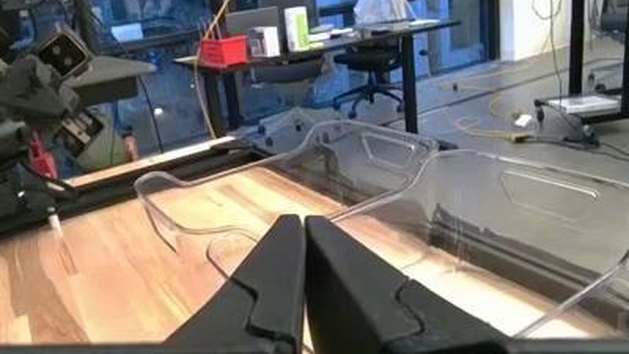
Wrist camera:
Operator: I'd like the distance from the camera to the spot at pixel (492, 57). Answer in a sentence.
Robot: Looking through the camera, the spot at pixel (492, 57) is about 550cm away.
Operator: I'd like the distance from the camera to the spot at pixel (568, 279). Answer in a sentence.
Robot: Looking through the camera, the spot at pixel (568, 279) is about 41cm away.
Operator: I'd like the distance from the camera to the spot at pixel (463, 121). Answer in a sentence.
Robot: Looking through the camera, the spot at pixel (463, 121) is about 366cm away.
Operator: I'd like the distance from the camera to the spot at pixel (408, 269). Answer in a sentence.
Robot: Looking through the camera, the spot at pixel (408, 269) is about 48cm away.
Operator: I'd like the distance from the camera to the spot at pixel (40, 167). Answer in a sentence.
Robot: Looking through the camera, the spot at pixel (40, 167) is about 73cm away.
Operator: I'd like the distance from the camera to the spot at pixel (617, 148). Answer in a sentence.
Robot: Looking through the camera, the spot at pixel (617, 148) is about 299cm away.
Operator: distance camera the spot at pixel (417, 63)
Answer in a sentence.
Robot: The range from the camera to the spot at pixel (417, 63) is 495cm.
